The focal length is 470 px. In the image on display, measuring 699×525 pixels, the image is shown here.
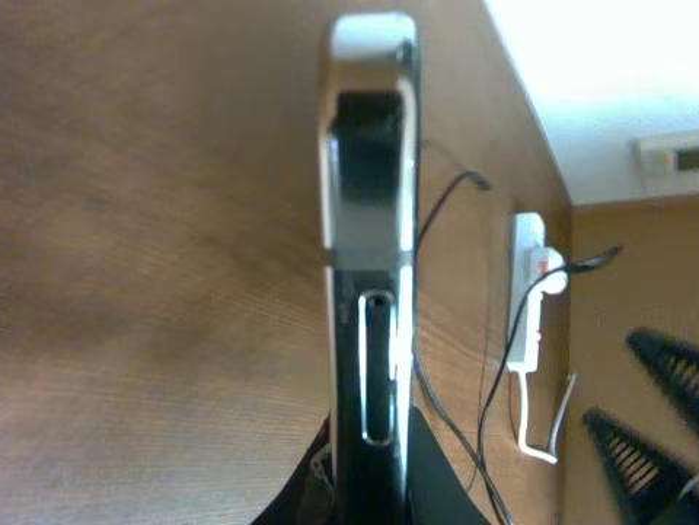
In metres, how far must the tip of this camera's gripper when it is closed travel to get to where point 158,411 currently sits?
0.136

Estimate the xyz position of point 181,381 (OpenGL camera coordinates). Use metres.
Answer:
(-0.071, -0.051, -0.207)

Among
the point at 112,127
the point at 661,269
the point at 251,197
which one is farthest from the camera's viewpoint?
the point at 661,269

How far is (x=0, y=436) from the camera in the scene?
6.13 inches

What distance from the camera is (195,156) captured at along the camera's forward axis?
21.8 cm

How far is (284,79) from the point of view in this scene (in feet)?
0.880

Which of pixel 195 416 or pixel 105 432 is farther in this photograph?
pixel 195 416

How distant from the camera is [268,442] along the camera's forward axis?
0.246m

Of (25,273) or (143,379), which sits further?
(143,379)

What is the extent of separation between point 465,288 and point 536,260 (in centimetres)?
17.6

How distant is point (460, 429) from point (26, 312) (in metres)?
0.381

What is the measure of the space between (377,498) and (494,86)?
1.960 ft

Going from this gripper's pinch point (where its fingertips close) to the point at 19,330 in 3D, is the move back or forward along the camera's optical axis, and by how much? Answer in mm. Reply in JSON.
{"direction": "forward", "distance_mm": 66}

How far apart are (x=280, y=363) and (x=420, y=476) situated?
0.197 meters

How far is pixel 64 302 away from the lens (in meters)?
0.172

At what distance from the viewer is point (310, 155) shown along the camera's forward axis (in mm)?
284

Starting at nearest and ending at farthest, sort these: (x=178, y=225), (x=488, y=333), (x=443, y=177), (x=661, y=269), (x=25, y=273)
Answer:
1. (x=25, y=273)
2. (x=178, y=225)
3. (x=443, y=177)
4. (x=488, y=333)
5. (x=661, y=269)

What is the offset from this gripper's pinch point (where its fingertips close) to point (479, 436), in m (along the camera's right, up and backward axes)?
(0.129, -0.147, -0.387)

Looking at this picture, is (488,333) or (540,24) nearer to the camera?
(488,333)

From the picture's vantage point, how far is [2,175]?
0.522 ft

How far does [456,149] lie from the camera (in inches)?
18.33

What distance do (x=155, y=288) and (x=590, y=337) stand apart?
874 millimetres

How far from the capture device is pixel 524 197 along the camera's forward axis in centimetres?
67.0

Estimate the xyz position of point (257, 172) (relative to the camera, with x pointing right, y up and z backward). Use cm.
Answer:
(-4.7, 4.6, -24.8)

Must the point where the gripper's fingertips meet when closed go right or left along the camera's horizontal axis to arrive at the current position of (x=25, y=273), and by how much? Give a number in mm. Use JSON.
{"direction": "left", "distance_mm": 113}

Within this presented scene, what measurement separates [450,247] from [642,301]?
0.603 metres

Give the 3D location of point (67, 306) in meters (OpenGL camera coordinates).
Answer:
(-0.098, -0.016, -0.173)
